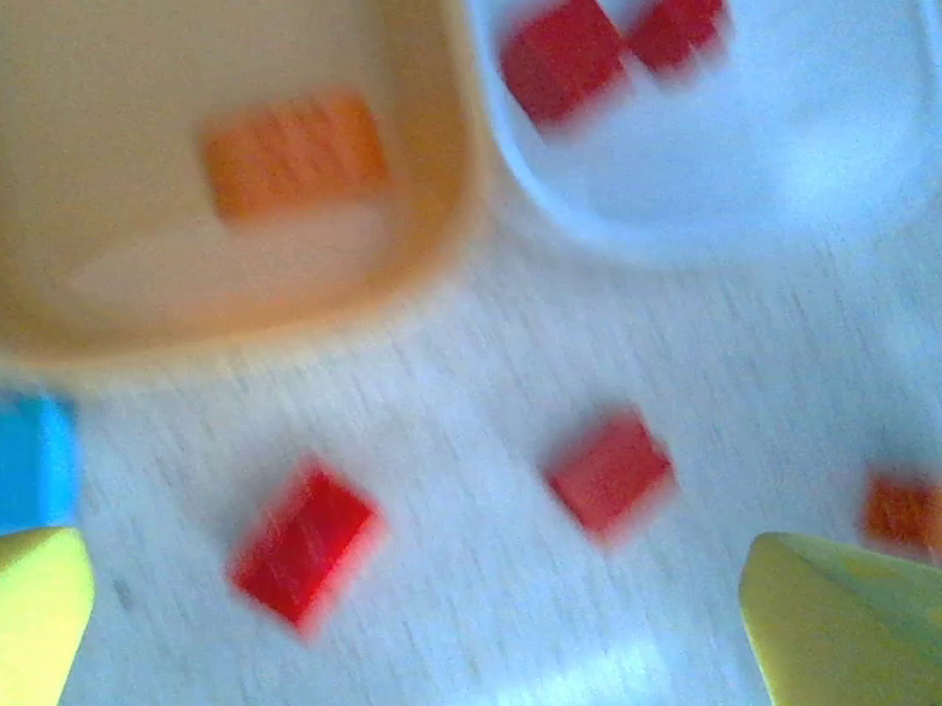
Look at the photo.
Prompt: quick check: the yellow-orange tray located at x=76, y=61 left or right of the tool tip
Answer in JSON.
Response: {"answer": "left"}

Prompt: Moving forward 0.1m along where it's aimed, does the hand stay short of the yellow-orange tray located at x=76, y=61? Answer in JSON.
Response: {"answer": true}

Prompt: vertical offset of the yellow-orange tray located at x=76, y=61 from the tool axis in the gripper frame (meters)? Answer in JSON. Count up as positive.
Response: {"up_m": 0.048}

